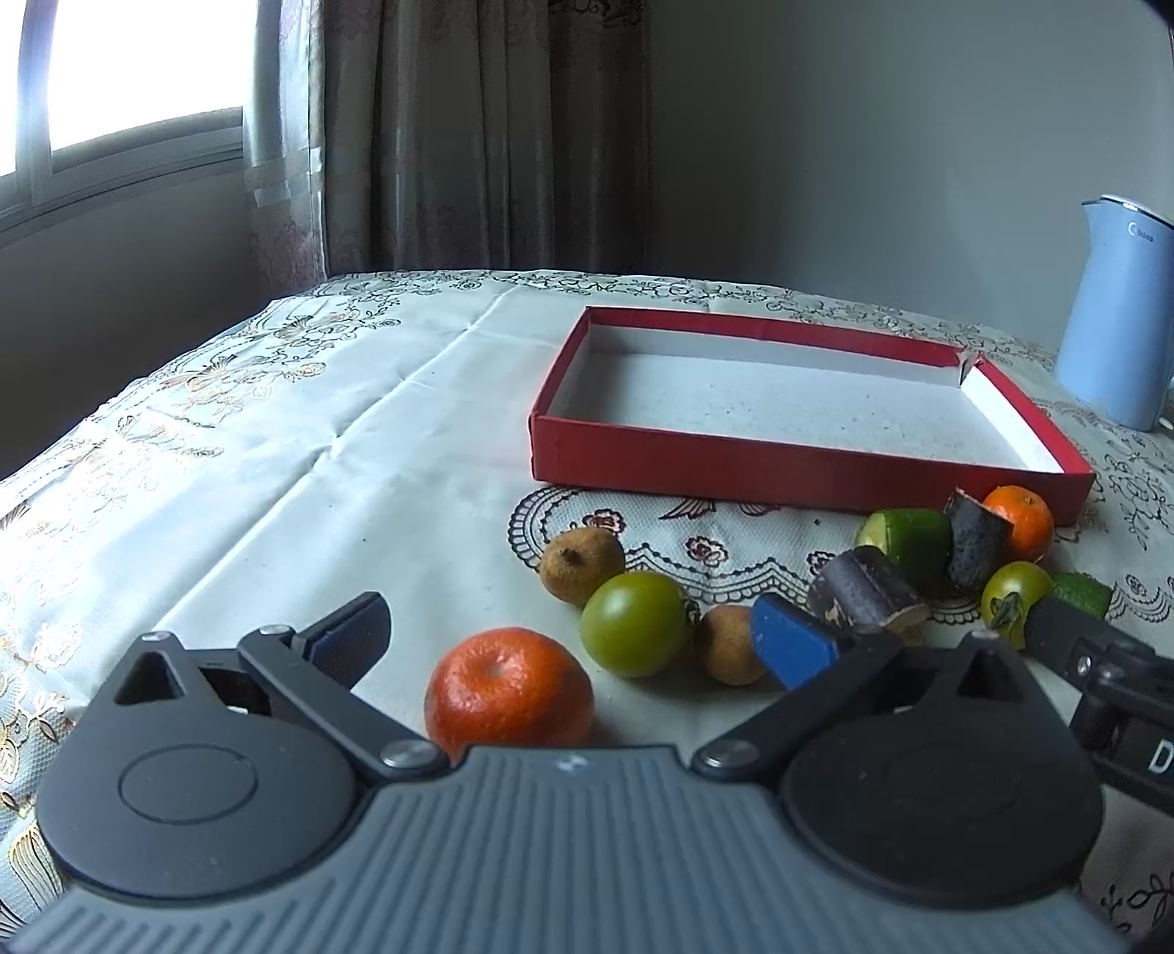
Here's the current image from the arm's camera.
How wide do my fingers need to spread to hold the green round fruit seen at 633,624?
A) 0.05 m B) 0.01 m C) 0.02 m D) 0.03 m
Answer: D)
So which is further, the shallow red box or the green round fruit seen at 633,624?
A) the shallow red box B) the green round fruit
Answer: A)
